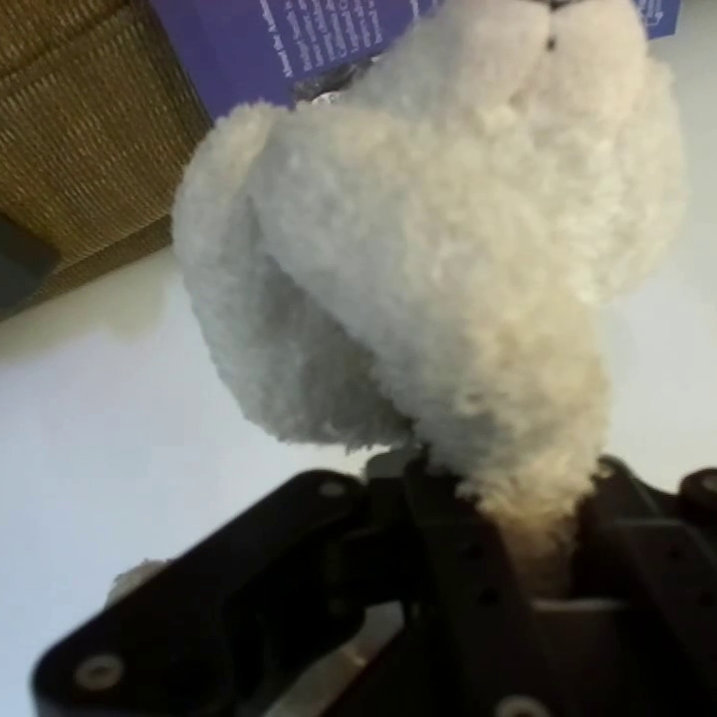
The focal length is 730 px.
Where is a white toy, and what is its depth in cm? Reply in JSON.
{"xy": [418, 222], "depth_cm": 10.5}
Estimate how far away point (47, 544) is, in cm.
45.8
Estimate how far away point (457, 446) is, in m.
0.117
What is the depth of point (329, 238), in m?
0.108
